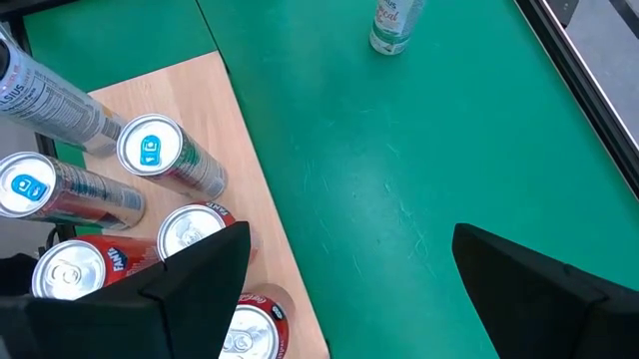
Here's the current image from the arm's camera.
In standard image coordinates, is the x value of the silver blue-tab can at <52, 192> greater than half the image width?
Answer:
no
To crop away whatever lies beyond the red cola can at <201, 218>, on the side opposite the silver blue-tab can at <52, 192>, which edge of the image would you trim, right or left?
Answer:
right
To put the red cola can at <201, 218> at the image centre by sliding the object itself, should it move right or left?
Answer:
right
